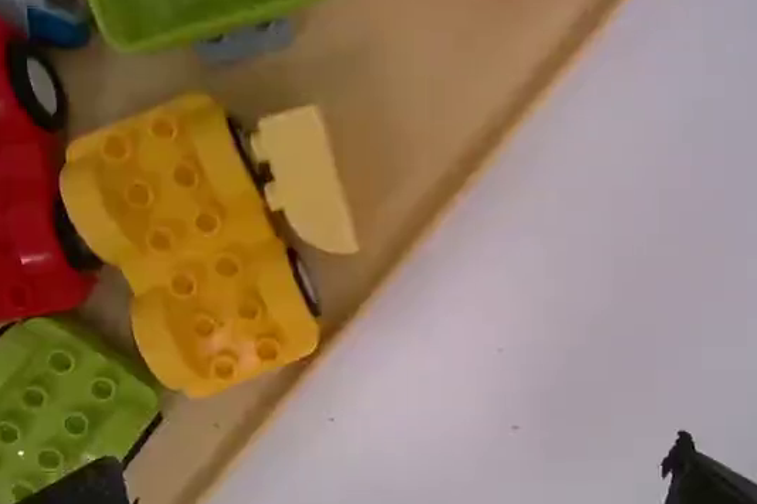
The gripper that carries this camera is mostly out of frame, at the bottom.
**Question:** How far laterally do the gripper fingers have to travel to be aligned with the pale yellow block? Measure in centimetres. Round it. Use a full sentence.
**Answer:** The side-to-side move that centers the gripper on the pale yellow block is 3 cm to the left.

